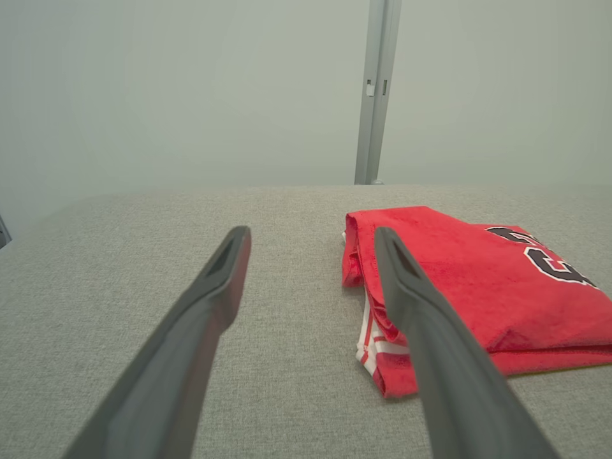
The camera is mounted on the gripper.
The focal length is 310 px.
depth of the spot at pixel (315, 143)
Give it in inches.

31 in or so.

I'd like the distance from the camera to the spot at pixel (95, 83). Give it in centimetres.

Close to 67 cm.

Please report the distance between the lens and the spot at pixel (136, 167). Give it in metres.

It's roughly 0.78 m from the lens.

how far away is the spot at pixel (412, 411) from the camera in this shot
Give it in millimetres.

Maybe 206 mm.

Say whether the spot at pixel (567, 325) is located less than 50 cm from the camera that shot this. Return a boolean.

true

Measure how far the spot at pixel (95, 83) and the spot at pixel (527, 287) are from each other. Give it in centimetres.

Straight line: 87 cm.

